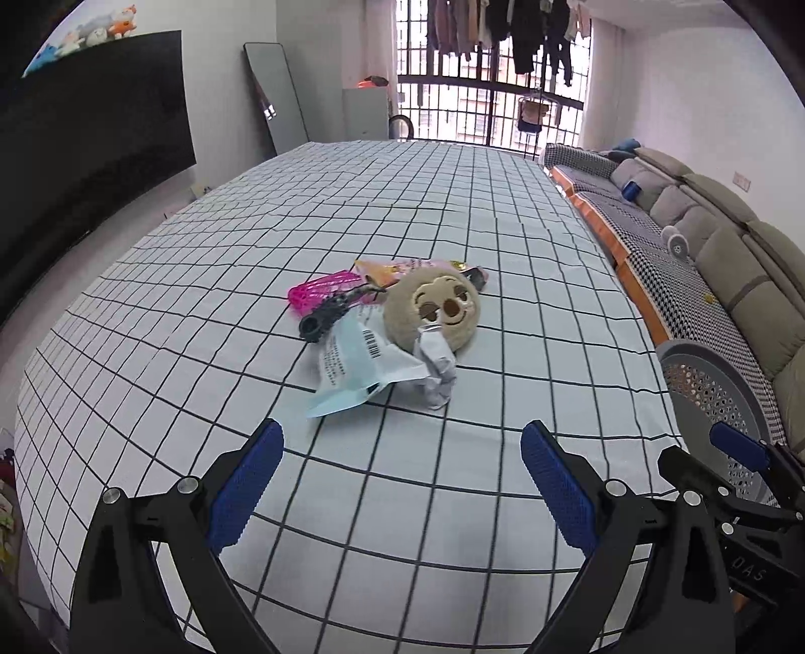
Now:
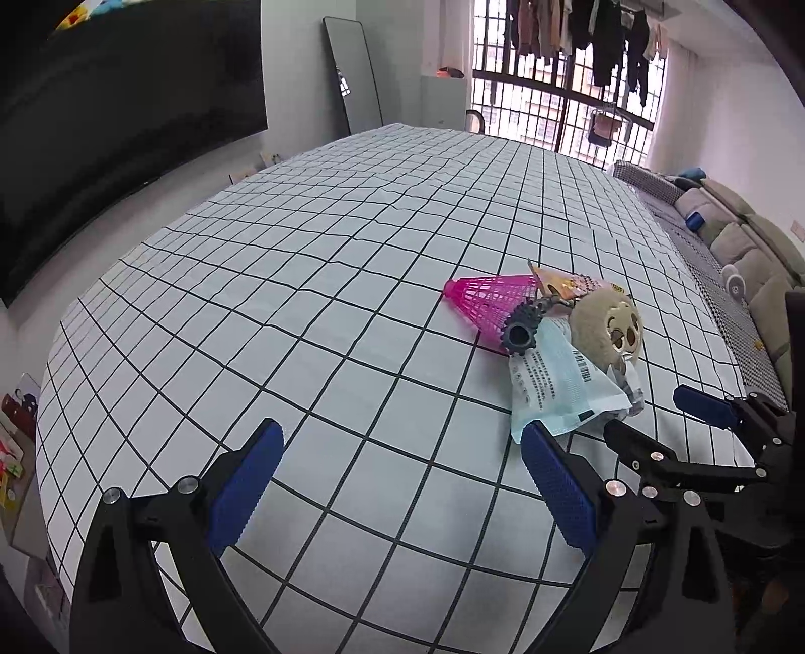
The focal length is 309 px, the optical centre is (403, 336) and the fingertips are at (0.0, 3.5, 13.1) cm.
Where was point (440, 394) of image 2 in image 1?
[271, 384]
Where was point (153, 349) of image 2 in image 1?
[89, 380]
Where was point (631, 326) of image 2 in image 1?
[452, 298]
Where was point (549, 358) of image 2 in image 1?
[341, 341]
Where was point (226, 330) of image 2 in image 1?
[135, 357]
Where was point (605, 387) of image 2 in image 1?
[398, 360]
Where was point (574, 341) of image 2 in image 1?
[380, 322]
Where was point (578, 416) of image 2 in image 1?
[367, 389]
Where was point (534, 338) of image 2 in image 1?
[327, 325]
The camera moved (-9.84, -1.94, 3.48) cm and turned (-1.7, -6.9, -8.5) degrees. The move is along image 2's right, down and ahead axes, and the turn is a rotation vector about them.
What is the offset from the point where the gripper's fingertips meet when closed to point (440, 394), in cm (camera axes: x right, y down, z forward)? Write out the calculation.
In image 1: (271, 384)
Lens distortion: too large to triangulate
Estimated depth ≈ 18.8 cm
Right of the camera = (x - centre x) · depth / focal length = (440 - 403) · 18.8 / 309 = 2.3 cm
Down from the camera = (y - centre y) · depth / focal length = (394 - 336) · 18.8 / 309 = 3.5 cm
Offset = (right, down, depth) - fingertips = (2.3, 3.5, 18.8) - (0.0, 3.5, 13.1) = (2.3, 0.0, 5.7) cm
Between the fingers? no
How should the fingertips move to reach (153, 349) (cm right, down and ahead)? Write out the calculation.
In image 1: (89, 380)
Lens distortion: too large to triangulate
Estimated depth ≈ 20.4 cm
Right of the camera ≈ -21.8 cm
Down from the camera ≈ 1.1 cm
Offset = (right, down, depth) - fingertips = (-21.8, 1.1, 20.4) - (0.0, 3.5, 13.1) = (-21.8, -2.4, 7.3) cm
Between the fingers? no
